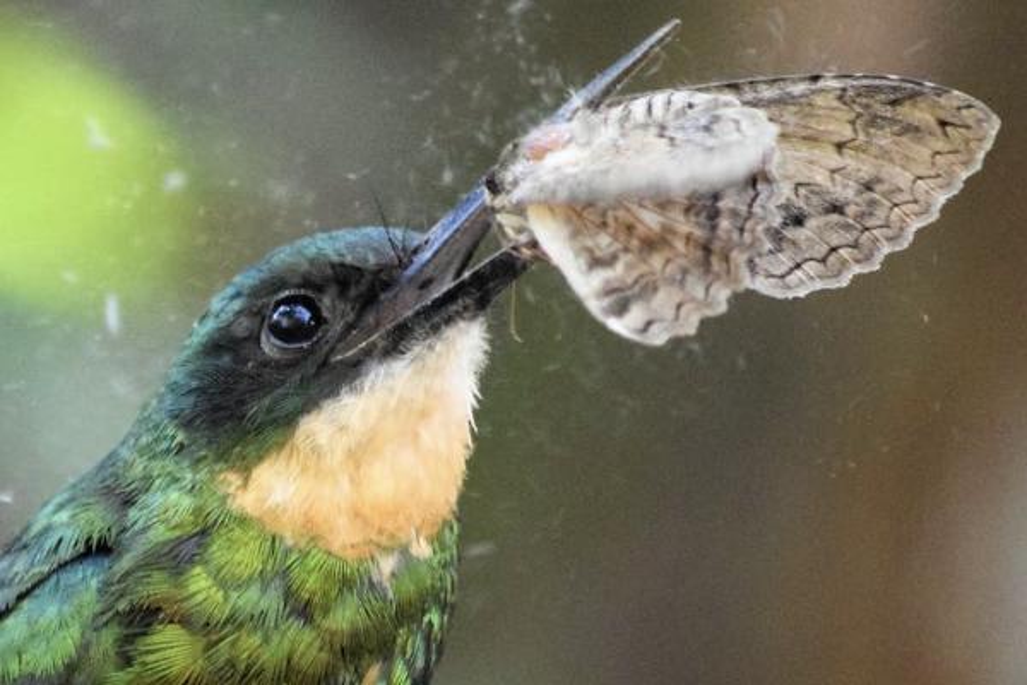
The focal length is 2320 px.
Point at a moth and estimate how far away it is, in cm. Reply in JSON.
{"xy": [733, 189], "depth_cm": 25.0}
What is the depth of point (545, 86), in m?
0.357
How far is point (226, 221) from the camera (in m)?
0.372
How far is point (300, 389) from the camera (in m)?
0.319
